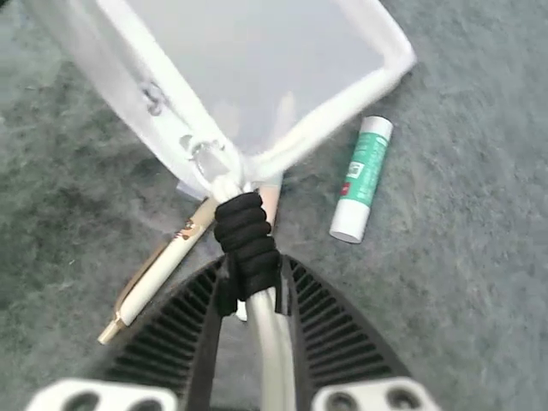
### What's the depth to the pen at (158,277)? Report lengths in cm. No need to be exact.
about 21 cm

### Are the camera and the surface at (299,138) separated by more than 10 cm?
yes

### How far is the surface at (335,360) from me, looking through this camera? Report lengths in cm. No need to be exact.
about 9 cm

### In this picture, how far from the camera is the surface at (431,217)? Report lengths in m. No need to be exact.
about 0.26 m

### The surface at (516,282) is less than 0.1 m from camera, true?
no

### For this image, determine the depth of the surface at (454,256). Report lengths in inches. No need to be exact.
about 10 in

